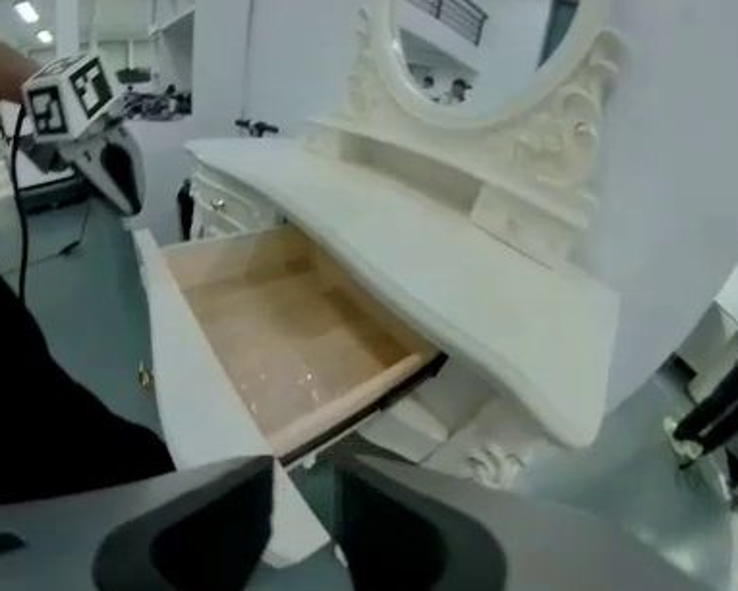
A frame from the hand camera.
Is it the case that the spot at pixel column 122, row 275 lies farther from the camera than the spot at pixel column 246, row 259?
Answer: yes
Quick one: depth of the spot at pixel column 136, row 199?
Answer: Somewhere near 282 millimetres.
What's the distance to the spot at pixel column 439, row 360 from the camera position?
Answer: Around 337 millimetres.
